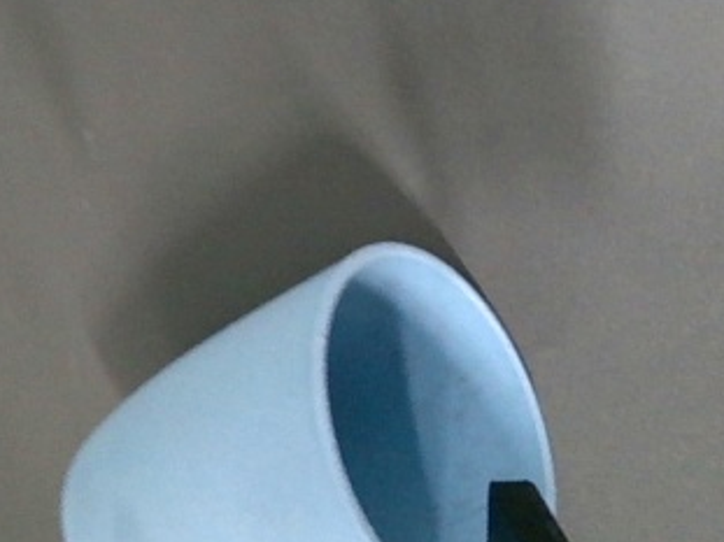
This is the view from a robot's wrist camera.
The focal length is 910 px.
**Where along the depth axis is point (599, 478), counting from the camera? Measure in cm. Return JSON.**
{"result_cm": 22.9}

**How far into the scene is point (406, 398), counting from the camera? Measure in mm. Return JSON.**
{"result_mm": 223}

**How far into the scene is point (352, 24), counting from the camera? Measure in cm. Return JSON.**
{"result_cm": 20.6}

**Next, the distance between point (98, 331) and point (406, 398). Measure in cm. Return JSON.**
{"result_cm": 10.1}

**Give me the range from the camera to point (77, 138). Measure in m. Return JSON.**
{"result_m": 0.244}

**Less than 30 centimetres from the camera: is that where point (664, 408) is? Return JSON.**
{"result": true}

